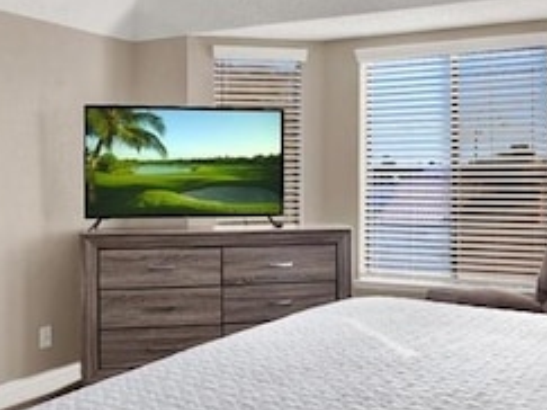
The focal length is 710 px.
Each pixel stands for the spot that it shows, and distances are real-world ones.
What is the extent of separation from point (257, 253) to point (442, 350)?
2.54m

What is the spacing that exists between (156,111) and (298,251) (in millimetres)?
1181

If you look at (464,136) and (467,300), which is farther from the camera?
(464,136)

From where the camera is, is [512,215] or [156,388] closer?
[156,388]

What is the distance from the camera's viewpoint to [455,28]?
14.7ft

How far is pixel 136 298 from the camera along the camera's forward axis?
164 inches

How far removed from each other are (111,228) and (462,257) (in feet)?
7.52

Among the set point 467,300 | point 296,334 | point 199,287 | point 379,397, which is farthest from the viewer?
point 199,287

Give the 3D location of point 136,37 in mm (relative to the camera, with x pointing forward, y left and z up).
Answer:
(4846, 908, 1137)

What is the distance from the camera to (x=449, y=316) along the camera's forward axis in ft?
6.84

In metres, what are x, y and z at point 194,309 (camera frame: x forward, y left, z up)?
(4.18, 0.43, -0.59)

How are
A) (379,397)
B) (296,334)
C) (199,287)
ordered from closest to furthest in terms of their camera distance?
(379,397) → (296,334) → (199,287)

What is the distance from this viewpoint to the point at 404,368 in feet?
5.13

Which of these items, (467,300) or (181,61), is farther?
(181,61)

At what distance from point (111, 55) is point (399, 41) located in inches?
75.4

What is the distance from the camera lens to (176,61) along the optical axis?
475 cm

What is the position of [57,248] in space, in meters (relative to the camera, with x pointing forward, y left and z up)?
(4.49, 1.29, -0.26)

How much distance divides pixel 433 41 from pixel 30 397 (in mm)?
3278

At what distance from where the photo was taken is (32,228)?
4335 mm

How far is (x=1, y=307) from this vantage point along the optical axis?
4.18 metres

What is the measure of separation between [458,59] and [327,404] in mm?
3672

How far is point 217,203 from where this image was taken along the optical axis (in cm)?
436

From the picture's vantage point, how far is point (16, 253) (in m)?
4.25
